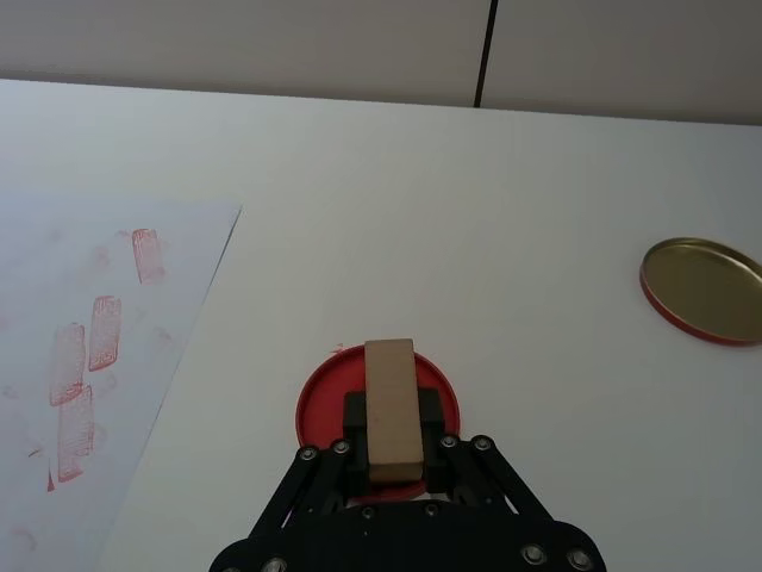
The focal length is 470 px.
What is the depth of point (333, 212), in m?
0.26
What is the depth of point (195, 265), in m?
0.24
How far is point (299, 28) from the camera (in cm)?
31.5
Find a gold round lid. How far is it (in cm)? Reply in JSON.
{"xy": [701, 275], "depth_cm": 23.2}
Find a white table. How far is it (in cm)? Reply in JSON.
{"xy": [358, 180], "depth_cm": 27.9}
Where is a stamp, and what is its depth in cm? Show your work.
Pixel: (393, 409)
Edges: (387, 340), (397, 483)
Span in the image = sqrt((397 - 387)^2 + (483 - 340)^2) = 143 px
Physical span: about 4.9 cm
Distance from the camera = focal length * physical span / span in the image = 470 * 4.9 / 143 = 16.1 cm
